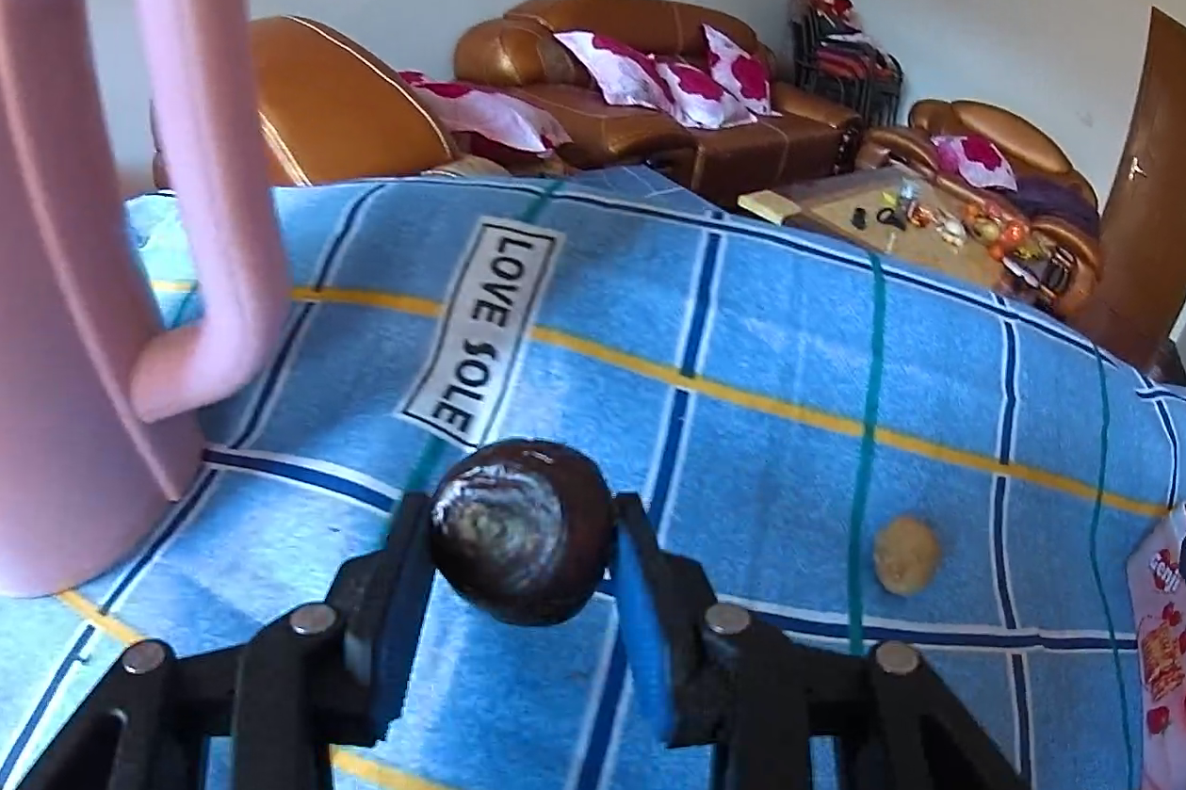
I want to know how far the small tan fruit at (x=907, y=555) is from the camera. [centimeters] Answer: 15.3 cm
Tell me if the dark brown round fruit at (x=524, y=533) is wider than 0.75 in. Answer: yes
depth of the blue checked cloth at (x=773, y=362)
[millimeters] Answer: 208 mm
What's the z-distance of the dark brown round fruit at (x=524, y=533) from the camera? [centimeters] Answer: 10.2 cm
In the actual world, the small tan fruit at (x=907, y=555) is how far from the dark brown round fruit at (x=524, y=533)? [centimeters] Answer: 14.3 cm
